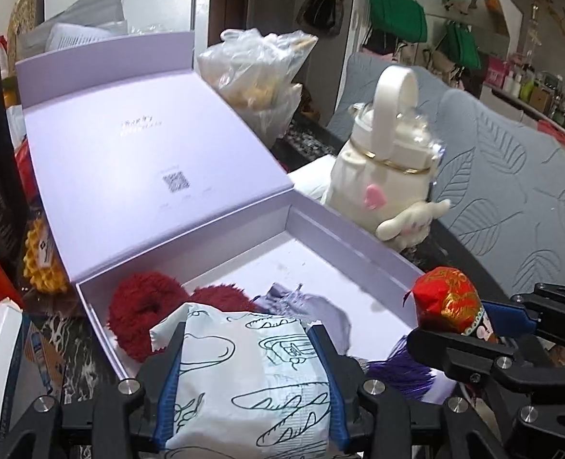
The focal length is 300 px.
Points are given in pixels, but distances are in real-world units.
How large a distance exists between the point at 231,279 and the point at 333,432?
0.200m

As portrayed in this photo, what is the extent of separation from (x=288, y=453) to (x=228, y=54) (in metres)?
0.405

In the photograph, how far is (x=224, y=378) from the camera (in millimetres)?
78

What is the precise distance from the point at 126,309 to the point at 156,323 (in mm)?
22

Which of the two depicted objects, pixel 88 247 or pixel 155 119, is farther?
pixel 155 119

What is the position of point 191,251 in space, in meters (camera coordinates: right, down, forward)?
(-0.074, 0.017, 0.232)

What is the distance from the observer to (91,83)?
25.0cm

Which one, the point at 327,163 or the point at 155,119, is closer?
the point at 155,119

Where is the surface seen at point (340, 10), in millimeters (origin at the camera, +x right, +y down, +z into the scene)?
(450, -1523, 1617)

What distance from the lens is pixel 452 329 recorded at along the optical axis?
0.341 ft

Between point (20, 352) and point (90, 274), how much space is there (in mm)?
75

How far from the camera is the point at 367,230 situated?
0.837 feet

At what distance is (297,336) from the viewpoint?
100 millimetres

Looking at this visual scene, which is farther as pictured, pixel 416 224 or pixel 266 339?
pixel 416 224

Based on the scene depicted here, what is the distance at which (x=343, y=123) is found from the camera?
884mm

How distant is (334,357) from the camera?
0.299 ft

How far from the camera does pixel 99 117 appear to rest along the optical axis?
0.237 metres

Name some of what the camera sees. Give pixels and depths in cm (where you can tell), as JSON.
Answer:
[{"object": "grey cushioned chair", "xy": [514, 188]}, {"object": "dark red fluffy scrunchie", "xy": [144, 313], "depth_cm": 16.5}, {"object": "plastic bag", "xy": [254, 72], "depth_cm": 35.3}, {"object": "open lilac box", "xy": [350, 235], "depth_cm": 26.8}]
